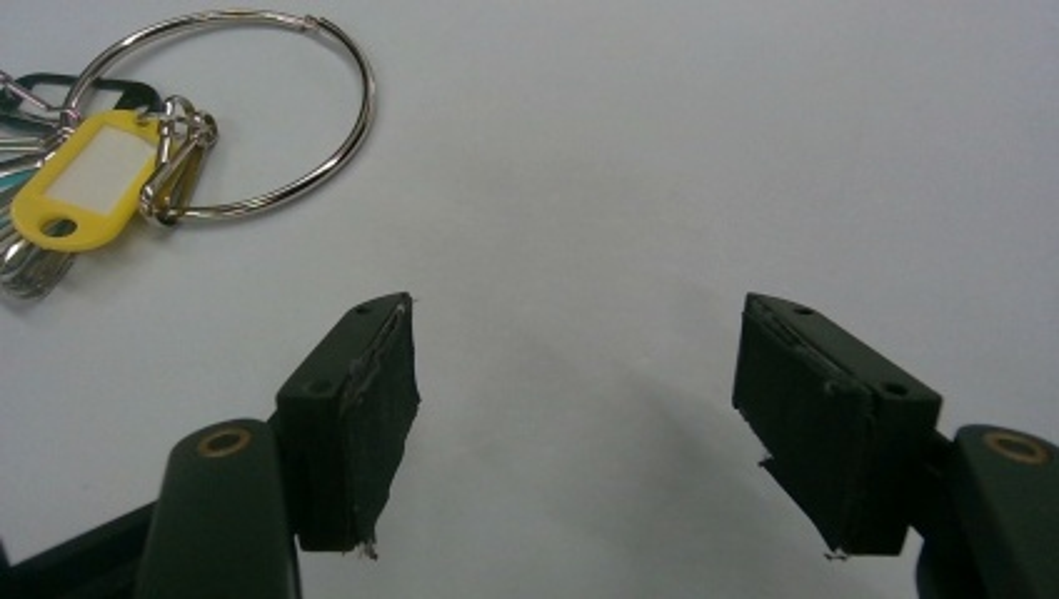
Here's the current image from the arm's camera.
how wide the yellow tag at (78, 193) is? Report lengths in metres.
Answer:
The real-world width of the yellow tag at (78, 193) is close to 0.025 m.
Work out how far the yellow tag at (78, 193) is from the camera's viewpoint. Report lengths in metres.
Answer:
In this image, the depth of the yellow tag at (78, 193) is roughly 0.133 m.
